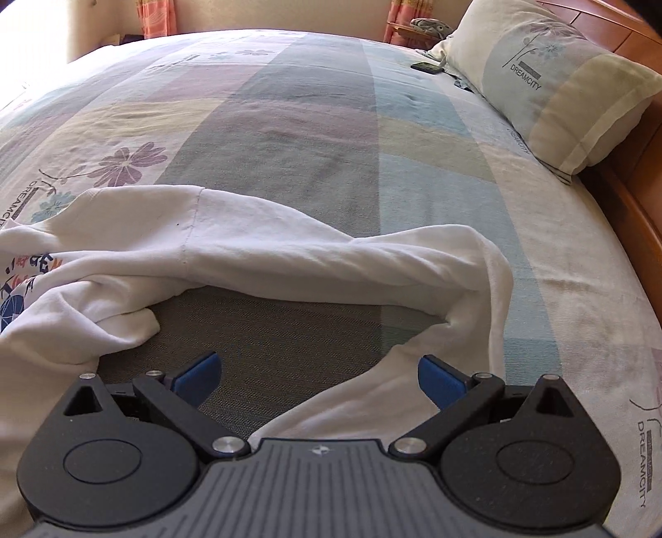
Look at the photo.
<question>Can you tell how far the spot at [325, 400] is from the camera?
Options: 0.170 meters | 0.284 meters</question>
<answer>0.170 meters</answer>
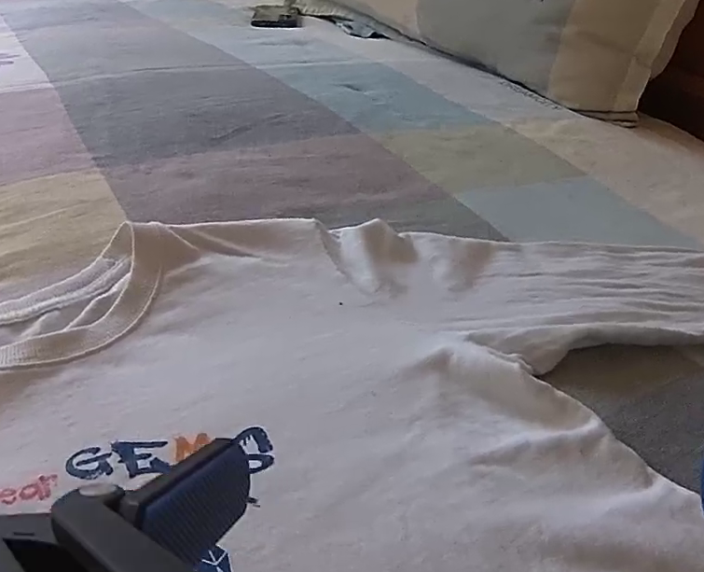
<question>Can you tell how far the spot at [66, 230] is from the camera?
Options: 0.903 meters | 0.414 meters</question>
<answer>0.414 meters</answer>
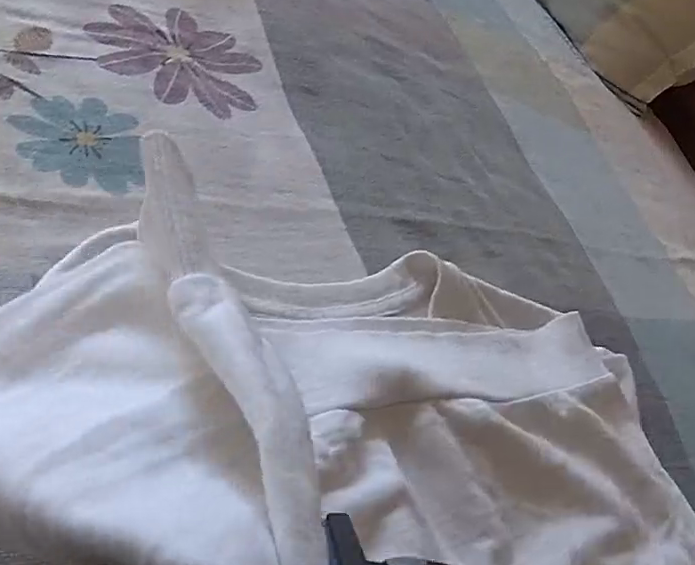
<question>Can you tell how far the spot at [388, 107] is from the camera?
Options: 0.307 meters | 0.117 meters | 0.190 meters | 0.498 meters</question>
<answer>0.498 meters</answer>
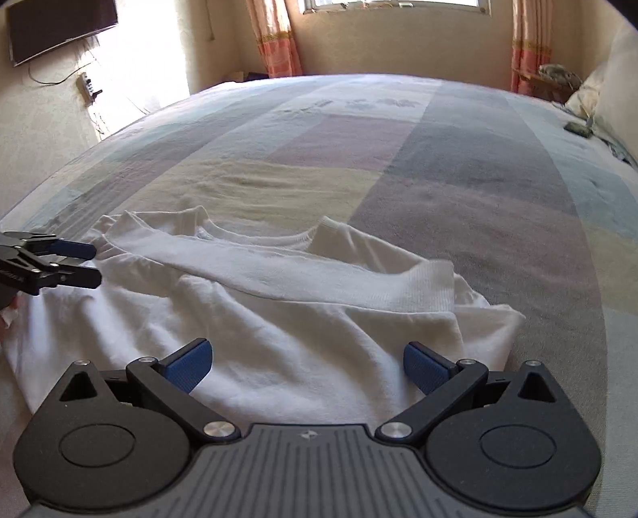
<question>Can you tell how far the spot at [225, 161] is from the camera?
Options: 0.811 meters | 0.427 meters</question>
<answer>0.427 meters</answer>
